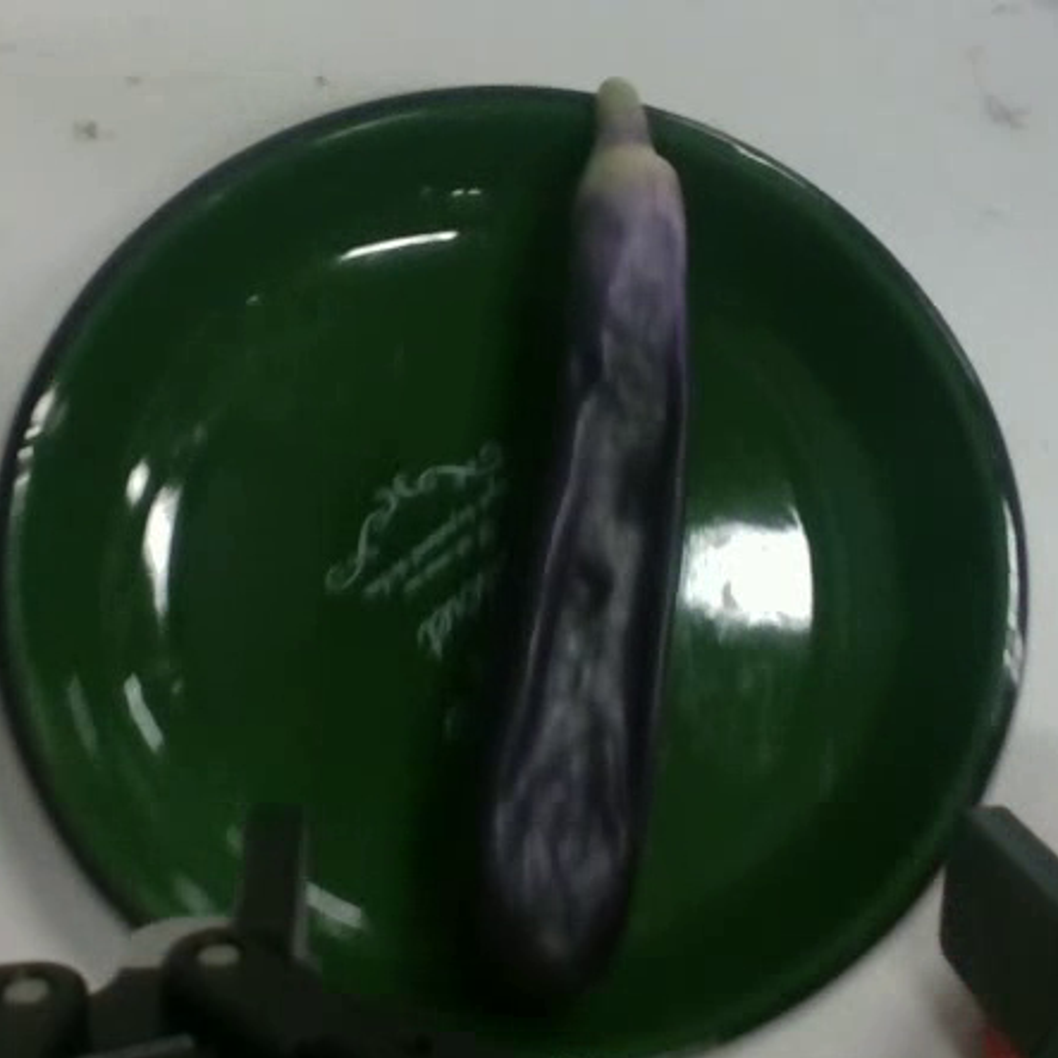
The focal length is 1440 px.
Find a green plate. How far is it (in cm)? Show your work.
Pixel: (230, 550)
Edge pixels: (26, 391), (1008, 724)
Apparent size = sqrt((1008 - 26)^2 + (724 - 391)^2) = 1037 px
Physical size: about 23.3 cm
Depth = focal length * physical size / apparent size = 1440 * 23.3 / 1037 = 32.4 cm
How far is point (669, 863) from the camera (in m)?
0.323
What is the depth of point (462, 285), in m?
0.368
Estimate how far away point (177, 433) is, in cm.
35.5
